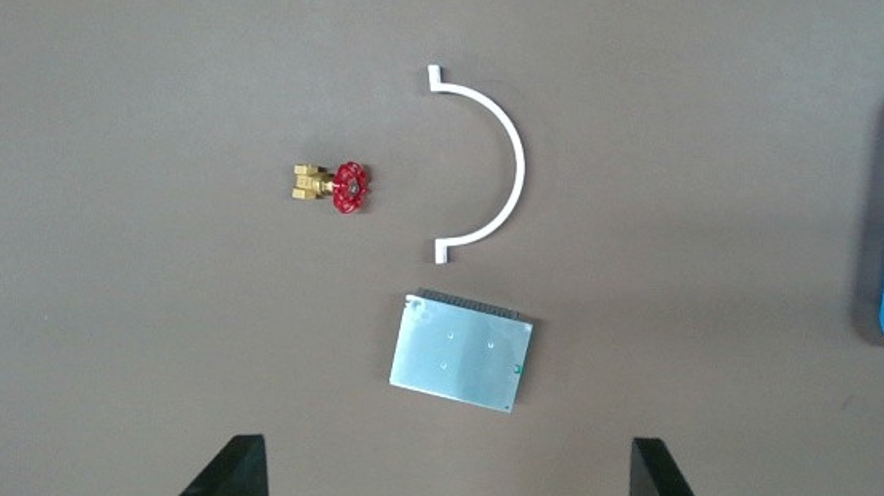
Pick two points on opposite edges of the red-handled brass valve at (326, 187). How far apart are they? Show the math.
Actual size ≈ 7.3 cm
Edges: (295, 187), (367, 187)
Size in pixels = 367 - 295 = 72 px
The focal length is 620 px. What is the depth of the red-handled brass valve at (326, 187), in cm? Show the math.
Depth = focal length · actual size / size in pixels = 620 · 7.3 / 72 = 62.9 cm
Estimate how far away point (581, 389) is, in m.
0.663
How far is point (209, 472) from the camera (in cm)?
12.9
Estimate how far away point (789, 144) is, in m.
0.612
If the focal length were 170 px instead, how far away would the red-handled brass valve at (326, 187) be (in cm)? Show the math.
Depth = focal length · actual size / size in pixels = 170 · 7.3 / 72 = 17.2 cm
